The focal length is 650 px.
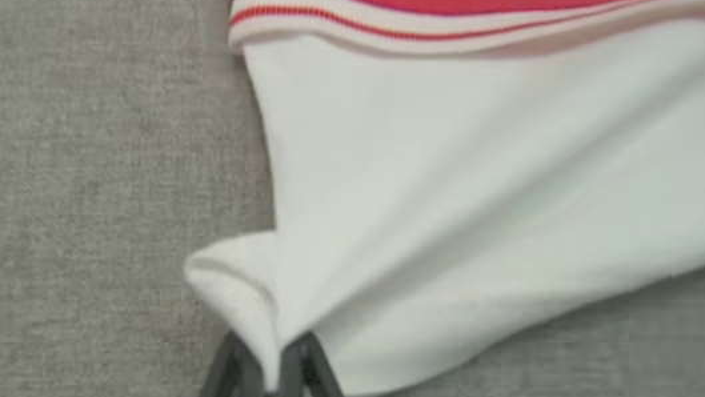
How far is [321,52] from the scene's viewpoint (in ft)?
0.48

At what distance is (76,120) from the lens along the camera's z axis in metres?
0.13

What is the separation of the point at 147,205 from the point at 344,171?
38mm

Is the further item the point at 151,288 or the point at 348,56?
the point at 348,56

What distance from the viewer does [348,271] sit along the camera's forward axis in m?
0.11

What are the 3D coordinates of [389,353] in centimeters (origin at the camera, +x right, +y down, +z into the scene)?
(0.6, 2.5, 10.6)

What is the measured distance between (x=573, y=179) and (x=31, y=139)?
106 mm

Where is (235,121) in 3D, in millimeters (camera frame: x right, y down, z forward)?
(-24, -16, 138)

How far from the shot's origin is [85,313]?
4.27 inches

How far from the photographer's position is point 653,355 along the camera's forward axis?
118 mm

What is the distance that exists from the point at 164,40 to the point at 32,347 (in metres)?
0.08

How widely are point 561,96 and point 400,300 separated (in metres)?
0.06

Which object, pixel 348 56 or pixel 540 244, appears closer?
pixel 540 244

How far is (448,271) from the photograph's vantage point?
0.12m

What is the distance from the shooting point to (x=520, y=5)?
0.527 ft

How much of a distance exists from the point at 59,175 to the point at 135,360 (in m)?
0.04

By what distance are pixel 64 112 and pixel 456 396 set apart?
0.10 meters

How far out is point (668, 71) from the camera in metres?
0.14

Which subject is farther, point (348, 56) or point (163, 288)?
point (348, 56)

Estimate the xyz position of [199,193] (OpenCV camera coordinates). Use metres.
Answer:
(-0.030, -0.001, 0.126)

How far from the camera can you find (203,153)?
13.1 centimetres
